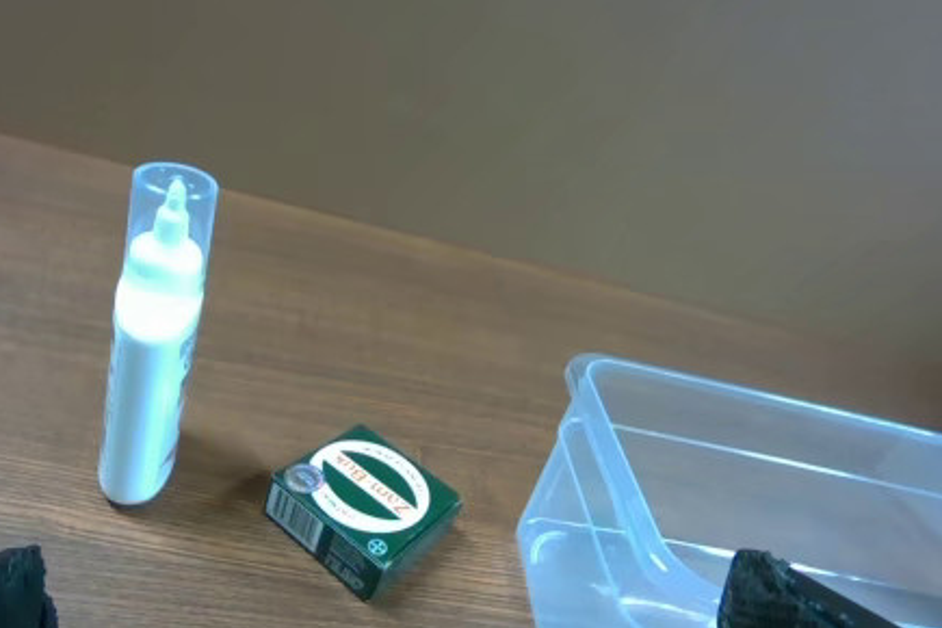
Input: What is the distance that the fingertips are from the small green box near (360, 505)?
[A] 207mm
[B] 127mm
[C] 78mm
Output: A
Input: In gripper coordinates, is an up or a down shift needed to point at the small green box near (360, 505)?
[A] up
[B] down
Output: B
